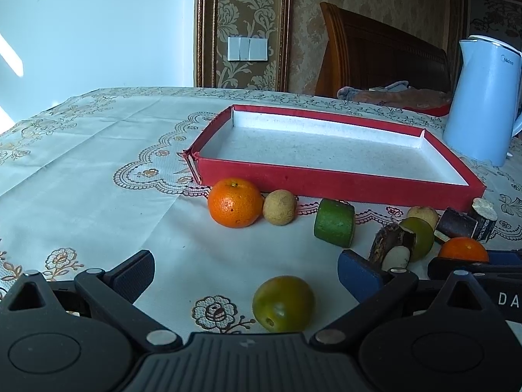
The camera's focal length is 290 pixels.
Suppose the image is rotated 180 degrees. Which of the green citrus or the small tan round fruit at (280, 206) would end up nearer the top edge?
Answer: the green citrus
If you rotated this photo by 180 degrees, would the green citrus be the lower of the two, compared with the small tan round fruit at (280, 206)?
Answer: no
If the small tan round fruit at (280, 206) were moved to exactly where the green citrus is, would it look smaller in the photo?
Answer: no
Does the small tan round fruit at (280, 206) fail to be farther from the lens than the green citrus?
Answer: no
